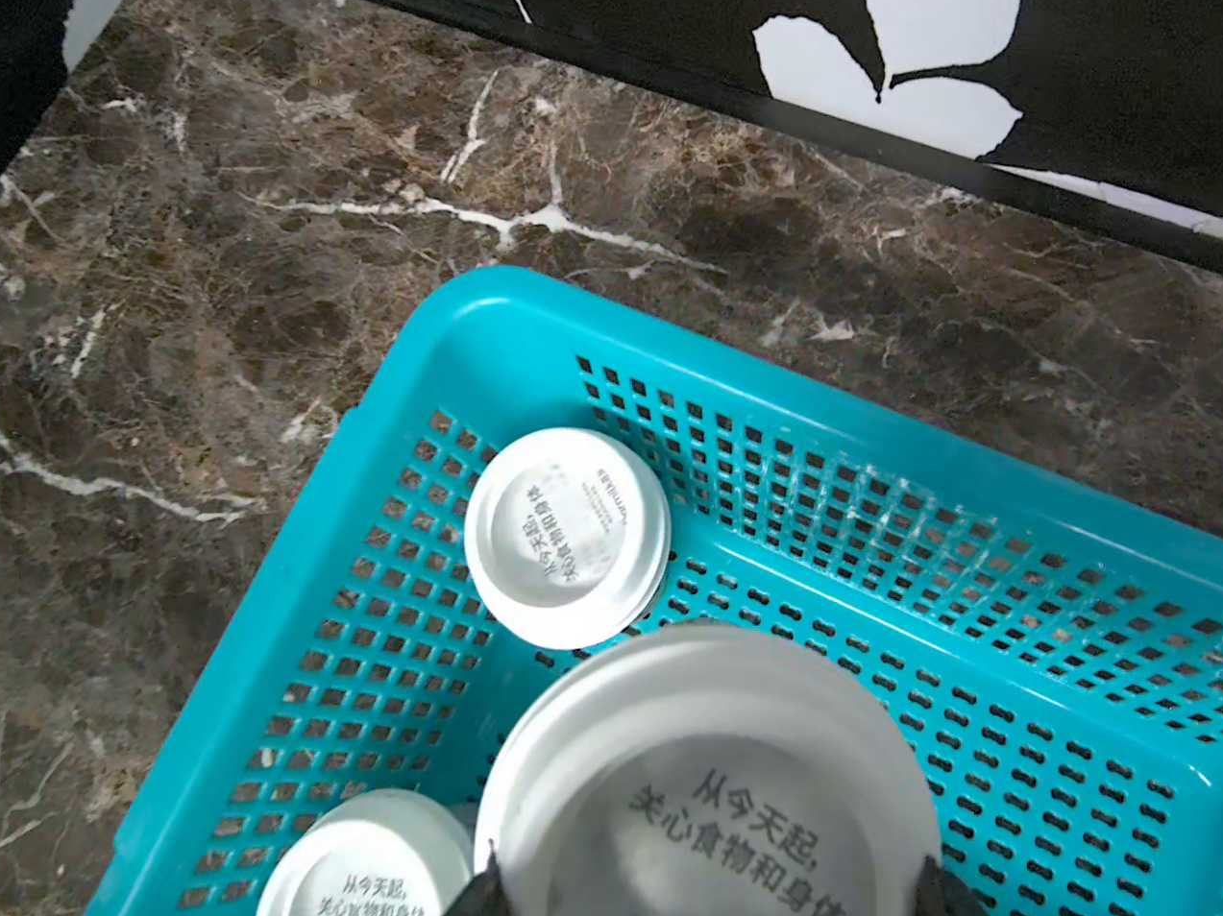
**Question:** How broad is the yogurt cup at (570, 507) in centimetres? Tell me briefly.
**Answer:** Just about 6.9 centimetres.

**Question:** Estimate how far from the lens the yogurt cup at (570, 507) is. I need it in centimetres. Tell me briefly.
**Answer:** Maybe 22.5 centimetres.

